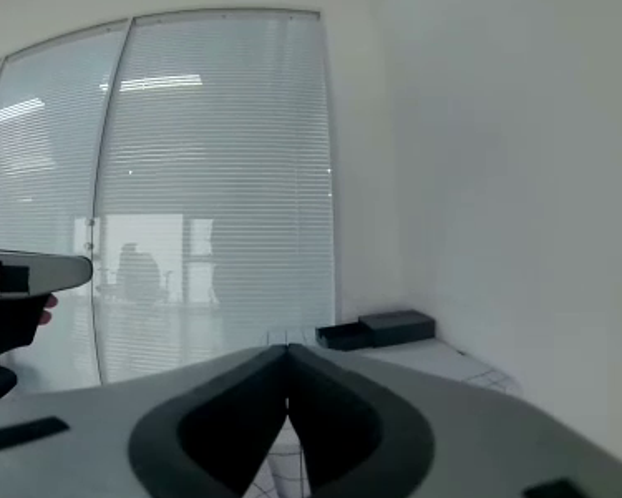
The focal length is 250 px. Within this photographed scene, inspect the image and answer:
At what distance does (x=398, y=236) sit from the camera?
1.054 m

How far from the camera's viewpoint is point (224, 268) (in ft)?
3.120

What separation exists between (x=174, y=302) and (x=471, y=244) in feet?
3.454

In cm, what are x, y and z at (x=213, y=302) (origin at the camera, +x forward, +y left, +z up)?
(93.9, 38.3, -21.8)

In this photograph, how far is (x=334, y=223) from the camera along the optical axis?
1.019 metres

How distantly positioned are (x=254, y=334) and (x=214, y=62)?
1.239m

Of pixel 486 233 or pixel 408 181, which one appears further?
pixel 408 181

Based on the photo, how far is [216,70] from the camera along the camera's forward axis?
0.940 metres

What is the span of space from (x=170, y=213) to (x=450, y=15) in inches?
49.08

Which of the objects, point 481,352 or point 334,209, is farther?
point 334,209

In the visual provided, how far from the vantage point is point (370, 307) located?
102.9 cm

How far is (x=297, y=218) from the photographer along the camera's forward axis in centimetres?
100.7

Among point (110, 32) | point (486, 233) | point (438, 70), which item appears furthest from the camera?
point (110, 32)

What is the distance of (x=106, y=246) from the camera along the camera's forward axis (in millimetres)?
852

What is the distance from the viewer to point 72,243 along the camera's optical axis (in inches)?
31.78

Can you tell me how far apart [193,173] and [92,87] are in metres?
0.756

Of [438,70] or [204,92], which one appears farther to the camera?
[204,92]

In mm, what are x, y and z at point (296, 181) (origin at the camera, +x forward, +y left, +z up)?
(1006, 60, 277)

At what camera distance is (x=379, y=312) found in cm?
103.5

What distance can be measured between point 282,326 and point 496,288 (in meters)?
0.747

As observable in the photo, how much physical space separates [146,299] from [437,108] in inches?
51.19

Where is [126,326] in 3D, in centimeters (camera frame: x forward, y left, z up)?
(86.7, 75.0, -33.5)

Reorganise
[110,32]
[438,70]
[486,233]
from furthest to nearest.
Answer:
[110,32], [438,70], [486,233]
